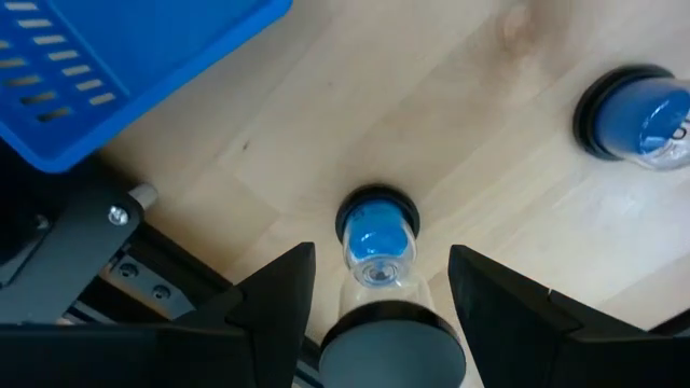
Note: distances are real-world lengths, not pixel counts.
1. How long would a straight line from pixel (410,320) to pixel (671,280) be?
about 0.226 meters
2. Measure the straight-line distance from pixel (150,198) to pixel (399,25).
about 0.154 meters
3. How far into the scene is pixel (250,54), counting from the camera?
about 0.161 meters
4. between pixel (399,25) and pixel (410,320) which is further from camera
pixel (399,25)
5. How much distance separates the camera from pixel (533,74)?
about 0.166 meters
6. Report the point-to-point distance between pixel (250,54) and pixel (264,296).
about 0.130 meters
